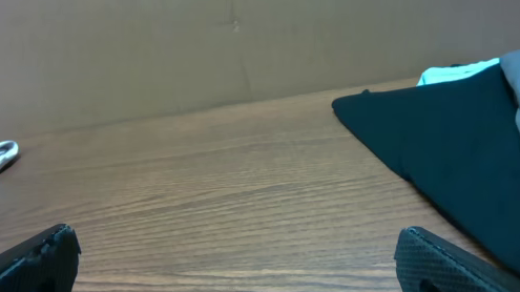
the black garment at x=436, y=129 offset from gripper (L/R): 23.8 cm to the right
the black garment approach-axis distance ahead of gripper: 29.5 cm
